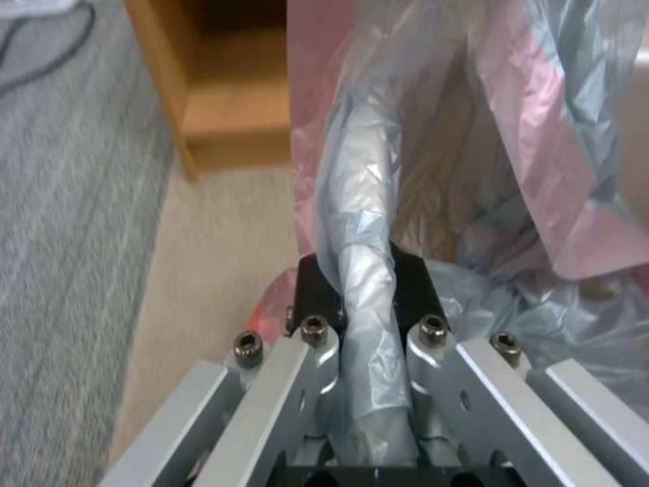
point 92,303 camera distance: 40.4 centimeters
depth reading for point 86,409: 34.8 centimeters
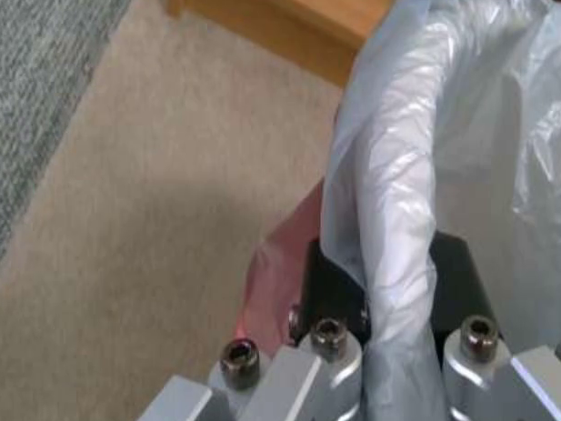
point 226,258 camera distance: 37.1 centimeters
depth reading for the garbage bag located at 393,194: 9.0 centimeters
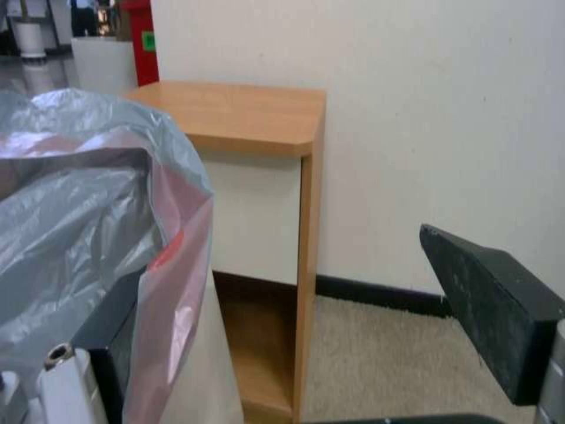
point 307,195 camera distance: 38.9 centimeters
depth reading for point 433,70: 63.2 centimeters
